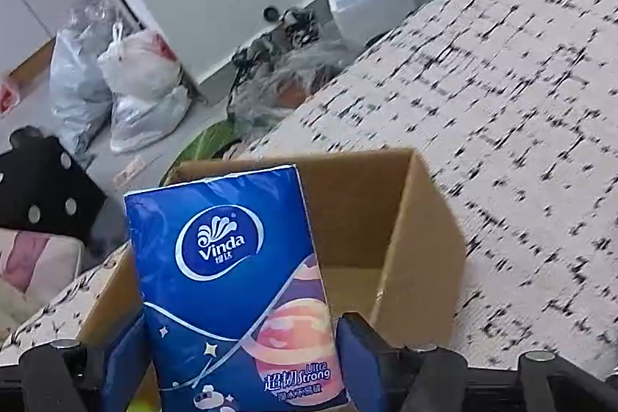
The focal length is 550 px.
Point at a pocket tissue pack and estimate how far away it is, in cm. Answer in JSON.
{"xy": [230, 286], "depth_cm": 13.1}
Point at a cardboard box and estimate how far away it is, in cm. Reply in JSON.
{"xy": [402, 243], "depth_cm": 20.6}
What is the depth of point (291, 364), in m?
0.126
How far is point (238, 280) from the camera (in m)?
0.131
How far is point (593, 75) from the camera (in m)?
0.315
